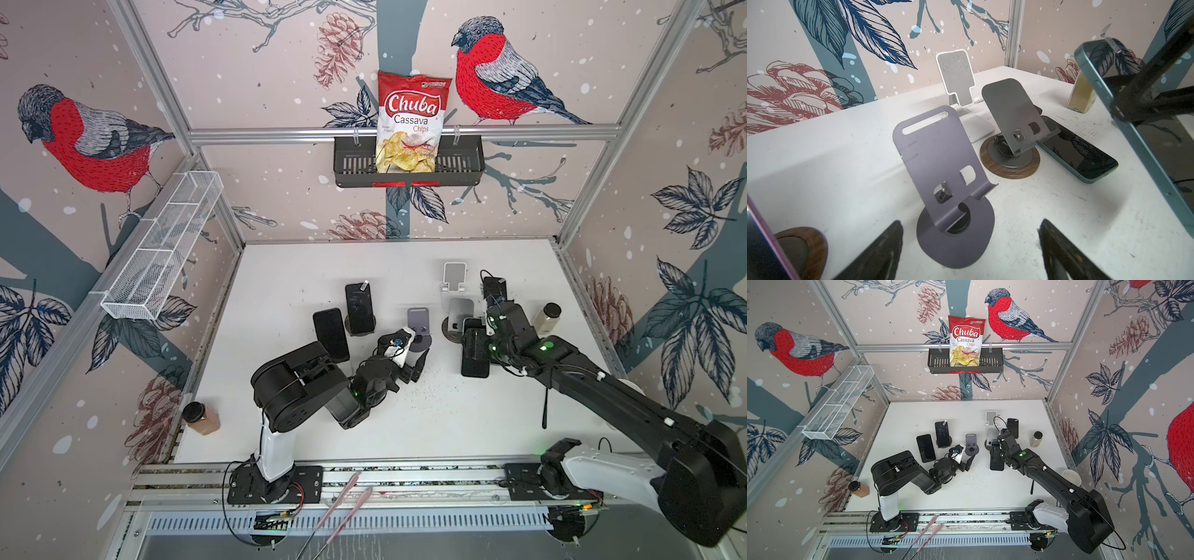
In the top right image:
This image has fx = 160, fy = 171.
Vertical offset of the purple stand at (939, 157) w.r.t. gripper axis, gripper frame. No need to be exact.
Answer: 13 mm up
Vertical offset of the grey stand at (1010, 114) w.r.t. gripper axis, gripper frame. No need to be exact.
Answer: 19 mm up
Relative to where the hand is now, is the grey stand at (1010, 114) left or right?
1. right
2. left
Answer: 1
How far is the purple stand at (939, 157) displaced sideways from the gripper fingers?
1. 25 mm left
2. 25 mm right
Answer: 1
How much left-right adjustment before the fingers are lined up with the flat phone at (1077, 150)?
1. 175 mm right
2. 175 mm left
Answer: 1
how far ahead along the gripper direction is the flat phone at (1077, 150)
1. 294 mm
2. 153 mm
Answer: 2
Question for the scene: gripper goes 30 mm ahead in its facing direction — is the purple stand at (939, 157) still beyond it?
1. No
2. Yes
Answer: 2
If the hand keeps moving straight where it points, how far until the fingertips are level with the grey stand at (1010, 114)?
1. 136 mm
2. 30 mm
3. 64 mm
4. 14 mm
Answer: 1
